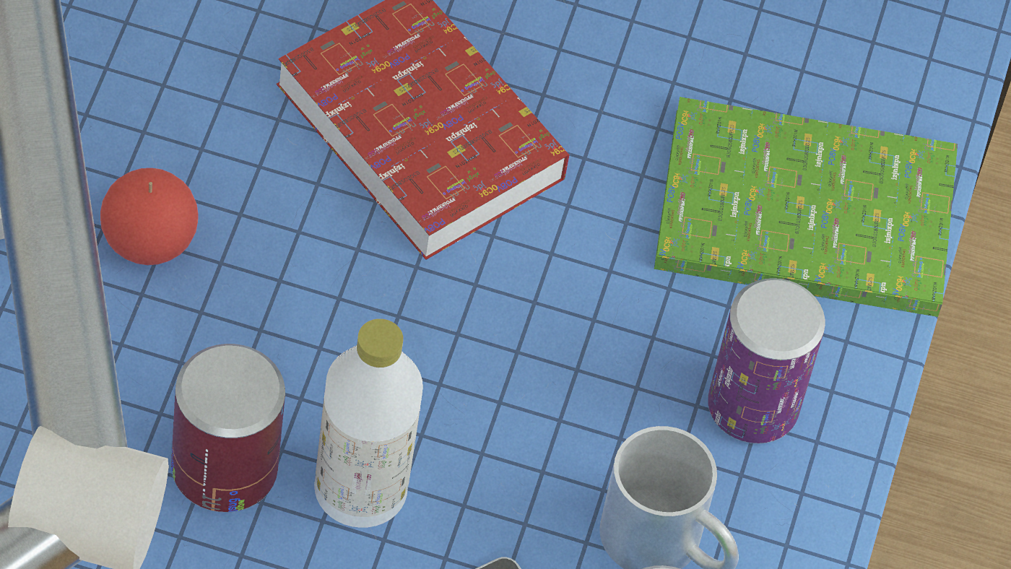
So how far away from us is the bottle @ (368, 428) in this picture, in m?
Answer: 2.78 meters
From this vantage point, how far off is the book @ (422, 121), in m?
Answer: 3.04 meters
distance camera the mug @ (663, 502)
Give it in m.
Answer: 2.92 meters
Can you estimate how far the surface at (29, 198) is from the bottle @ (368, 428), in m?
Answer: 0.29 meters
Which one is closer to the lens, the surface at (961, 471) or the surface at (29, 198), in this image?
Answer: the surface at (29, 198)
How far apart are the surface at (961, 471) and the surface at (885, 288) in real space, point to point, in m?
Answer: 0.74 meters
